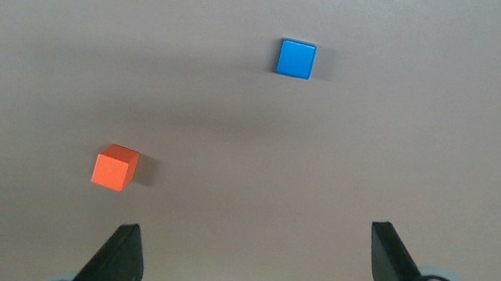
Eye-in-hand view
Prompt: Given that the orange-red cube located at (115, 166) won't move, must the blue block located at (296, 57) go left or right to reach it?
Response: left

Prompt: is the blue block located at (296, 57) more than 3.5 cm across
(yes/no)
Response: yes

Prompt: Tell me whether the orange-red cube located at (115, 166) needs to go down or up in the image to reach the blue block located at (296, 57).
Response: up

